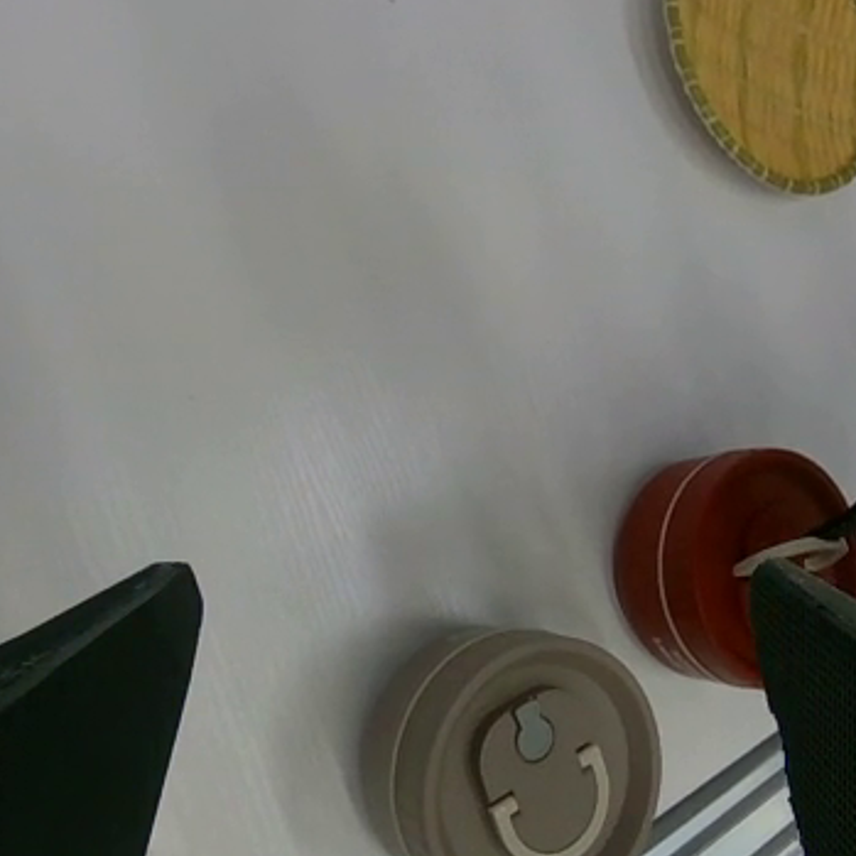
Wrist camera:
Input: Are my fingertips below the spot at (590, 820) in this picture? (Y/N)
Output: N
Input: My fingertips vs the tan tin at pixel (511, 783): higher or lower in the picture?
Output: higher
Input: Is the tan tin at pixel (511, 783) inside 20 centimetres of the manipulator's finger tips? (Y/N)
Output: N
